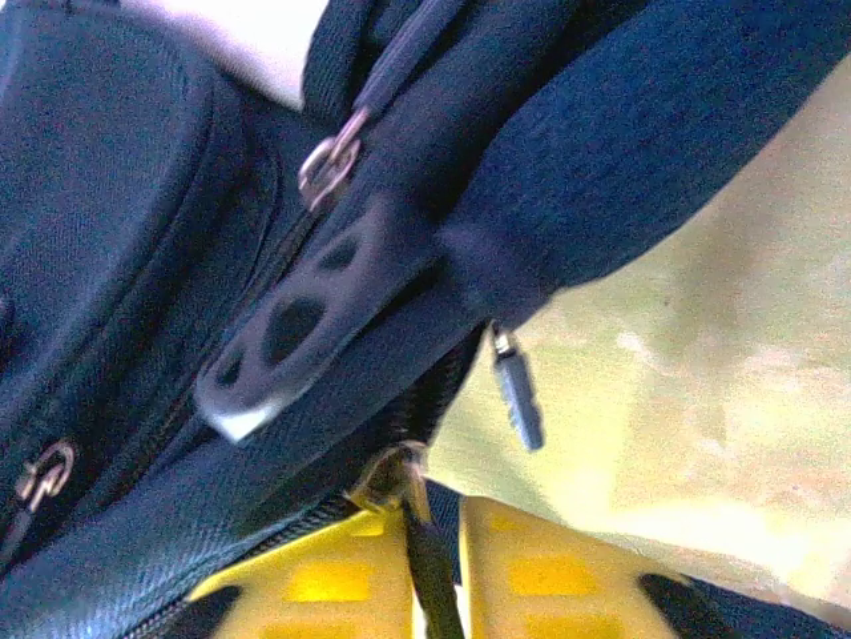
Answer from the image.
In the gripper frame, the vertical correction needed to align with the brass slider at column 386, row 477 is 0.009 m up.
Compared with the fingertips, the brass slider at column 386, row 477 sits off to the side by 0.009 m to the left.
